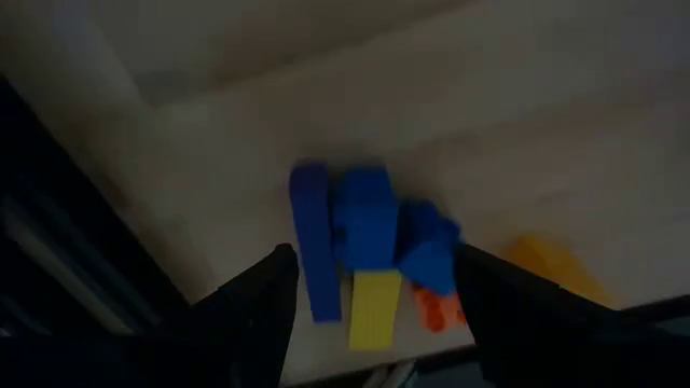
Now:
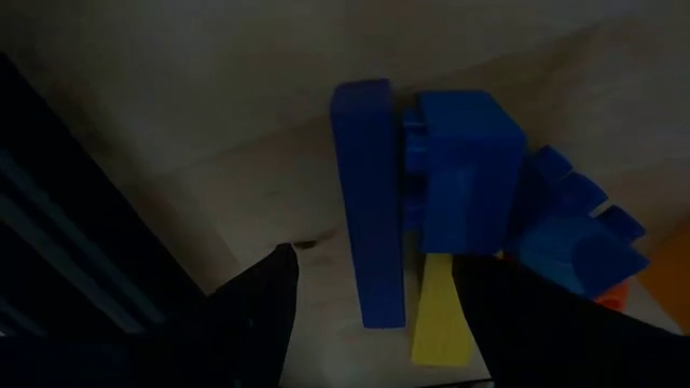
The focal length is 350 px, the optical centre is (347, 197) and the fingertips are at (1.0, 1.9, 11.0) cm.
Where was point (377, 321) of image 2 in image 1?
[323, 317]
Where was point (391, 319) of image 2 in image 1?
[332, 314]
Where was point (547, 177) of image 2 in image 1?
[417, 222]
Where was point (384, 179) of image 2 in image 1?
[318, 229]
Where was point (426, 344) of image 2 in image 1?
[359, 334]
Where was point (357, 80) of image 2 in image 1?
[305, 165]
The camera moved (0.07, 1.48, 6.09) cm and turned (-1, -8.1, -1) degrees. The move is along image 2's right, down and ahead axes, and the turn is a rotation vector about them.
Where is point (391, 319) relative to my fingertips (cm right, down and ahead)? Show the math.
In image 1: (332, 314)
Lens distortion: small, but there's too little parallax to triangulate reliably
Depth ≈ 12.3 cm
Right of the camera = (x - centre x) × depth / focal length = (391 - 347) × 12.3 / 350 = 1.5 cm
Down from the camera = (y - centre y) × depth / focal length = (319 - 197) × 12.3 / 350 = 4.3 cm
Offset = (right, down, depth) - fingertips = (1.5, 4.3, 12.3) - (1.0, 1.9, 11.0) = (0.5, 2.4, 1.3) cm
Would the fingertips close on that exact spot? no
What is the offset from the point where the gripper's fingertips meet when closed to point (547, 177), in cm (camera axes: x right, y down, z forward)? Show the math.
In image 1: (417, 222)
Lens distortion: small
With the camera's turn undone = (417, 222) rotated by (1, 8.1, 1) degrees = (470, 218)
Shift in x = 470 - 547 = -77 px
Pixels from centre = 470 - 347 = 123 px
Depth = (focal length × move right - pixels from centre × move ahead) / shift = (350 × 0.07 - 123 × 6.09) / (-77) = (24.5 - 749.07) / (-77) = -724.57 / (-77) = 9.4 cm
Right of the camera = (x - centre x) × depth / focal length = (547 - 347) × 9.4 / 350 = 5.4 cm
Down from the camera = (y - centre y) × depth / focal length = (177 - 197) × 9.4 / 350 = -0.5 cm
Offset = (right, down, depth) - fingertips = (5.4, -0.5, 9.4) - (1.0, 1.9, 11.0) = (4.4, -2.4, -1.6) cm
Would the fingertips close on that exact spot? no
